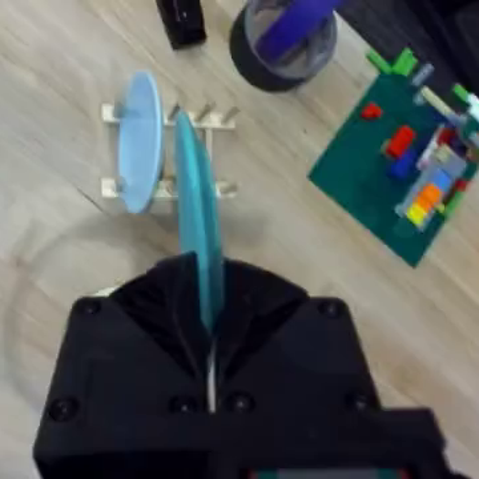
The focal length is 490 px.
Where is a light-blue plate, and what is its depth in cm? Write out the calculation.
Pixel: (141, 120)
Edges: (138, 212), (143, 72)
Size in the image = √((143 - 138)² + (212 - 72)²) = 140 px
Actual size ≈ 10.9 cm
Distance = focal length × actual size / size in the image = 490 × 10.9 / 140 = 38.1 cm
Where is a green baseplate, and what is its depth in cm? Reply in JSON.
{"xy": [349, 174], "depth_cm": 51.5}
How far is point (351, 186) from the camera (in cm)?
51.5
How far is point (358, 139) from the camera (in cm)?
51.7
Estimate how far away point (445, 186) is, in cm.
45.9
